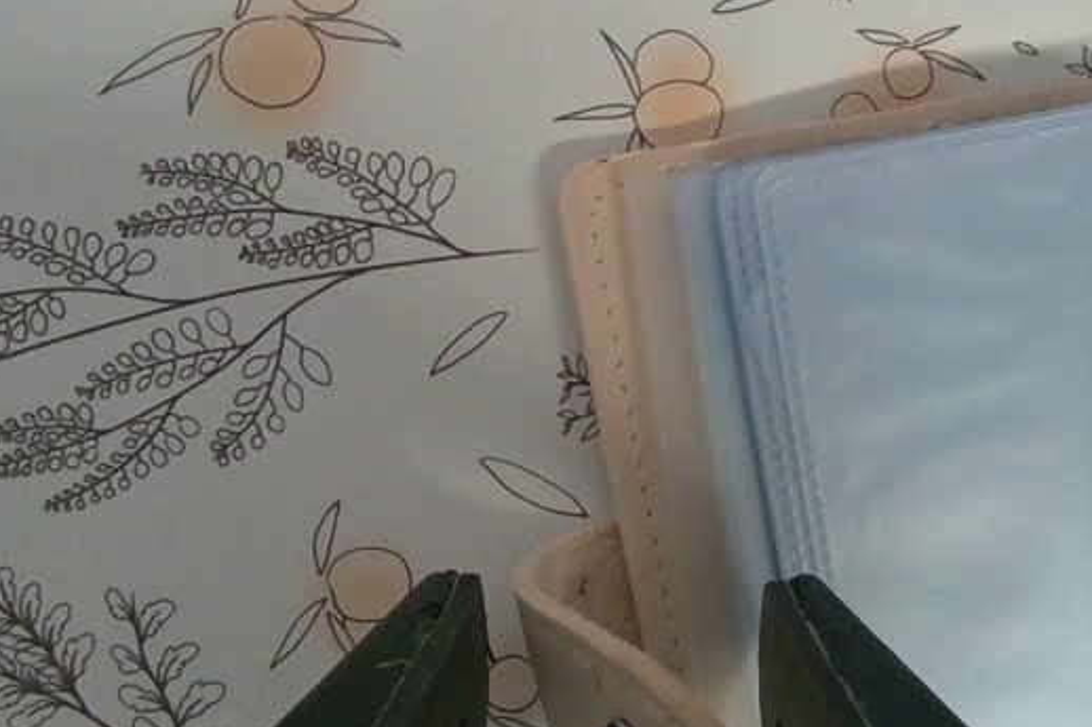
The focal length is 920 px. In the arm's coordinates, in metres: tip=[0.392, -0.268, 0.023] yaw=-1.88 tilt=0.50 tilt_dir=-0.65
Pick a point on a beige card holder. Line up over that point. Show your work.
Beige card holder: at (629, 612)
Spot straight below the gripper: (628, 624)
Gap right in the picture ~ 0.003 m
Gap up in the picture ~ -0.001 m
Picture right, in the arm's axes = (cos(yaw), sin(yaw)) = (cos(-1.88), sin(-1.88)) = (-0.304, -0.953)
Picture up, in the arm's axes = (-sin(yaw), cos(yaw)) = (0.953, -0.304)
Move = gap right * picture right + gap up * picture up = 0.003 * (-0.304, -0.953) + (-0.001) * (0.953, -0.304) = (-0.002, -0.003) m
New position = tip + move = (0.392, -0.268) + (-0.002, -0.003) = (0.390, -0.271) m
Distance to move = sqrt((-0.002)**2 + (-0.003)**2) = 0.004 m
Lined up already (within 0.02 m)? 0.004 < 0.02, so yes
